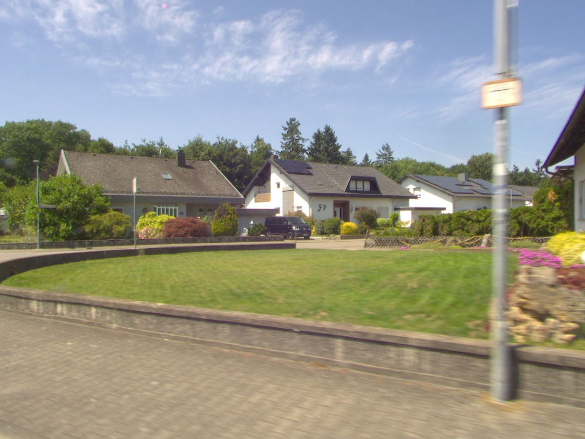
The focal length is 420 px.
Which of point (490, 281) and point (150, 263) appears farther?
point (150, 263)

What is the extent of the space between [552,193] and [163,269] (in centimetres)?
1857

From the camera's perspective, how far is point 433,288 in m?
7.55

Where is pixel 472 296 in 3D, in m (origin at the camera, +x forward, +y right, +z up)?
(6.78, 2.82, -1.17)

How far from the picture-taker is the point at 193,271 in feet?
38.4

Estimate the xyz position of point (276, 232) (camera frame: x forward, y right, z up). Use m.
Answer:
(36.27, -1.44, -1.09)

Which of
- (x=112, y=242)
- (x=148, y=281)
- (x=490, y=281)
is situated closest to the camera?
(x=490, y=281)

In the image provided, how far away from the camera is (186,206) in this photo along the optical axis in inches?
1388

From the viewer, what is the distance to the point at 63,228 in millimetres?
26460

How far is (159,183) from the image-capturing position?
35415mm

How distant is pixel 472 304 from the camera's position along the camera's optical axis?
6309 millimetres

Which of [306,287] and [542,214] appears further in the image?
[542,214]

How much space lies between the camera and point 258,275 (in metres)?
10.4

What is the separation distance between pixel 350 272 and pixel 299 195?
34.8 m

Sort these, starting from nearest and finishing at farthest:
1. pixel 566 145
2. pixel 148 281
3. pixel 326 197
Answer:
pixel 148 281 → pixel 566 145 → pixel 326 197

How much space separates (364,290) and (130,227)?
24203 millimetres

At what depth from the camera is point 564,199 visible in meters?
20.8

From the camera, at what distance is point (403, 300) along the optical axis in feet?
22.8

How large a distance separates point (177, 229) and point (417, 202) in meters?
38.5

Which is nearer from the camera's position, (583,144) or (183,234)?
(583,144)

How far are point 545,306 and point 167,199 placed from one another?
31.8 m

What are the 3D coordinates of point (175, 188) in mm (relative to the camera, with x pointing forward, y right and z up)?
(35474, -9927, 2509)

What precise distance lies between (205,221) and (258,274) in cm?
2399
